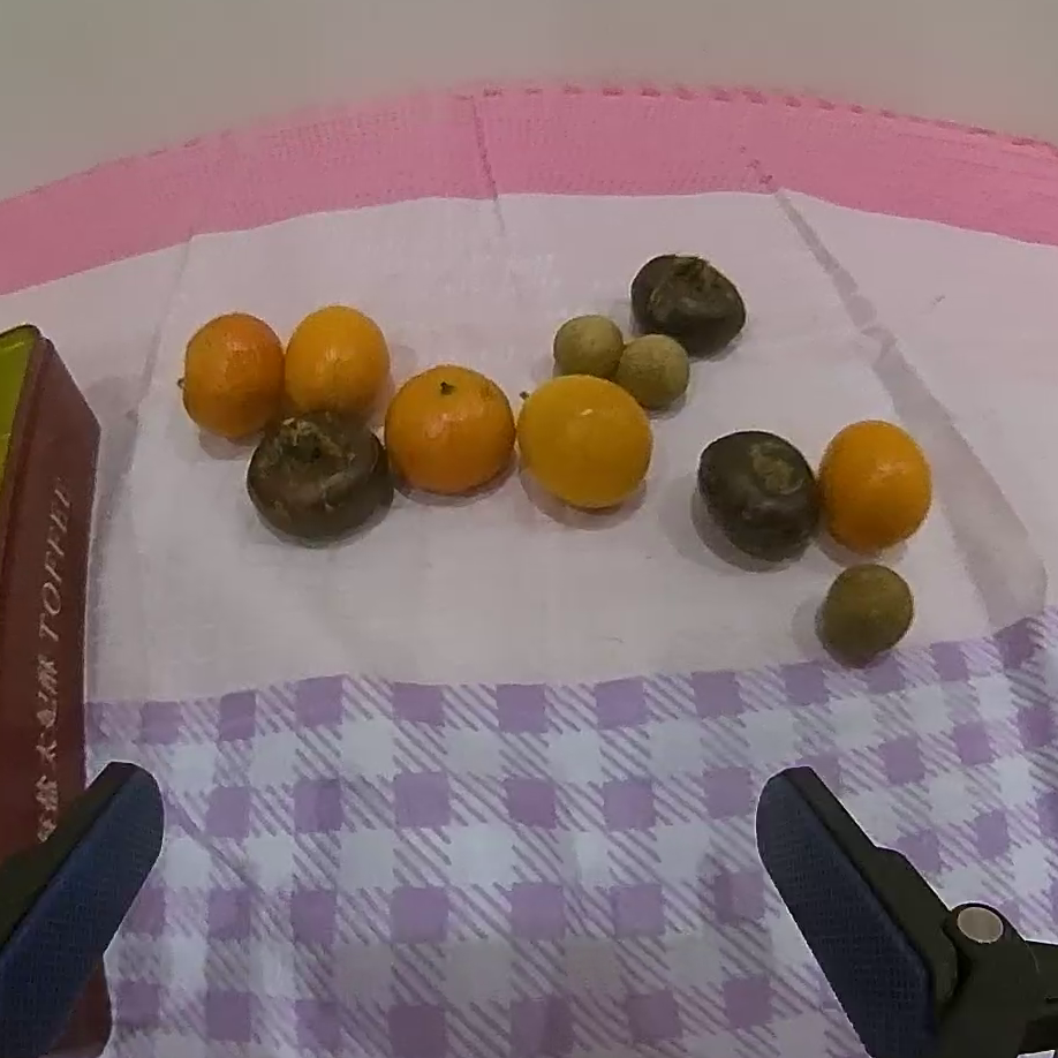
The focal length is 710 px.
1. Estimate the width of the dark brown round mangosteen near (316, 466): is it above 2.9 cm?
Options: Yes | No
Yes
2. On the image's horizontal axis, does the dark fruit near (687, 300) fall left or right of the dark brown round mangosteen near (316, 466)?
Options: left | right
right
